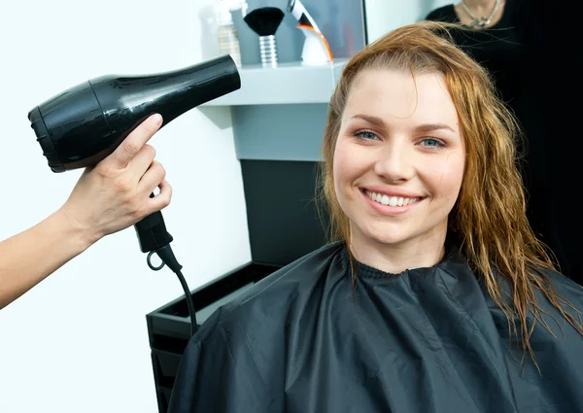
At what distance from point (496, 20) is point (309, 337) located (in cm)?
108

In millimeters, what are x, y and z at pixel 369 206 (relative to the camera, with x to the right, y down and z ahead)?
(170, 0, 1421)

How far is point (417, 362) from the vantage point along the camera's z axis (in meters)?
1.35

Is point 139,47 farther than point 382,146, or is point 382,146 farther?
point 139,47

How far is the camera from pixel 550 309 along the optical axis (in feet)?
4.82

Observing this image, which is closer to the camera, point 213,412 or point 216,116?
point 213,412

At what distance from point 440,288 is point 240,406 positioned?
505 mm

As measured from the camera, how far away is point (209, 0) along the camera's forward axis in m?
2.60

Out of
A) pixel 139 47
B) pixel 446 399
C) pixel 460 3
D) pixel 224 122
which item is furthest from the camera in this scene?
pixel 224 122

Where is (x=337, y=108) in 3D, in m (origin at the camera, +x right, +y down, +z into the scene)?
(0.11, -0.23, 1.56)

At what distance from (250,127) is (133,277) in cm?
83

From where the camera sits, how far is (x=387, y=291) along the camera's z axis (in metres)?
1.46

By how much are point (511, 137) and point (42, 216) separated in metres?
1.43

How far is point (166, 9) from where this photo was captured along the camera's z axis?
2.46m

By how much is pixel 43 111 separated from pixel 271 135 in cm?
161

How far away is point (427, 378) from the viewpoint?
132 cm

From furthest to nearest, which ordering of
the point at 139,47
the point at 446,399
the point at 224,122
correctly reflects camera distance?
the point at 224,122 > the point at 139,47 > the point at 446,399

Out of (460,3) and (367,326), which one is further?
(460,3)

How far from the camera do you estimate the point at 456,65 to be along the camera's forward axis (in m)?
1.41

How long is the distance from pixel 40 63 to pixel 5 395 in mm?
1024

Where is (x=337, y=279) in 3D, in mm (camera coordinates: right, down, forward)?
(107, 170, 1523)

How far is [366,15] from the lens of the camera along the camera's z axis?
2201 millimetres

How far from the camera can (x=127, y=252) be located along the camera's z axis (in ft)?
7.63
